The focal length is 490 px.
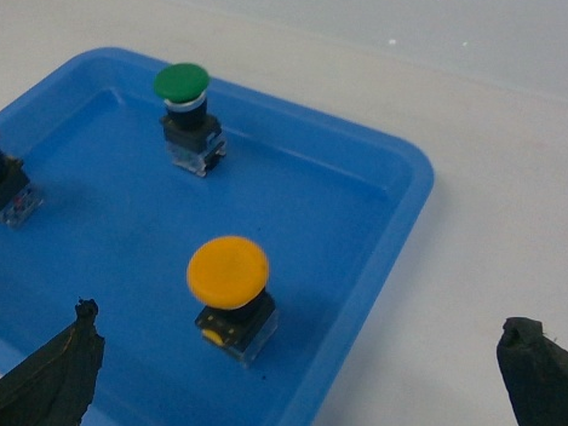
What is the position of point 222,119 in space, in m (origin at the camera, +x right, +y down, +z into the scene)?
(-0.051, -0.076, 0.391)

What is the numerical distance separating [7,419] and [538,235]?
331 millimetres

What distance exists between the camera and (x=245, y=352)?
24.9cm

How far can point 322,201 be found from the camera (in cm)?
34.5

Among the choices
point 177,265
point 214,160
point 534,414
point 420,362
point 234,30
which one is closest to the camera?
point 534,414

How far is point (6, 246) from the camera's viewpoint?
32.6 centimetres

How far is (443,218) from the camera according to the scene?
1.094 ft

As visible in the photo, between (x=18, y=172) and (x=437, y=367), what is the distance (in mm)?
296

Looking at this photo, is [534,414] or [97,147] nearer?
[534,414]

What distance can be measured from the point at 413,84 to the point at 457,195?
132mm

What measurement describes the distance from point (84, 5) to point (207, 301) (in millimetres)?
479

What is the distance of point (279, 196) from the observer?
348mm

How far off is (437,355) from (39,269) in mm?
259

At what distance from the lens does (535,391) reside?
0.09 meters

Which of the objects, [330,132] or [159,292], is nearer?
[159,292]

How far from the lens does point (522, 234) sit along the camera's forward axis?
325 millimetres

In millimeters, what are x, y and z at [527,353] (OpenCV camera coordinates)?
(46, 27, 92)

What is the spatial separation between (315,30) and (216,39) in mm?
101

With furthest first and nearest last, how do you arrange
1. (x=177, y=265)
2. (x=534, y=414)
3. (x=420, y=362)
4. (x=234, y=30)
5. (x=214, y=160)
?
1. (x=234, y=30)
2. (x=214, y=160)
3. (x=177, y=265)
4. (x=420, y=362)
5. (x=534, y=414)

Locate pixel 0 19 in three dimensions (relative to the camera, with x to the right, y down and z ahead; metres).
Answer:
(-0.328, -0.224, 0.536)

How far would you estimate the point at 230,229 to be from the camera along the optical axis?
33.1 centimetres

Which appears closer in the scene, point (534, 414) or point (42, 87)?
point (534, 414)

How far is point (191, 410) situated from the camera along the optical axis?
25.1 centimetres
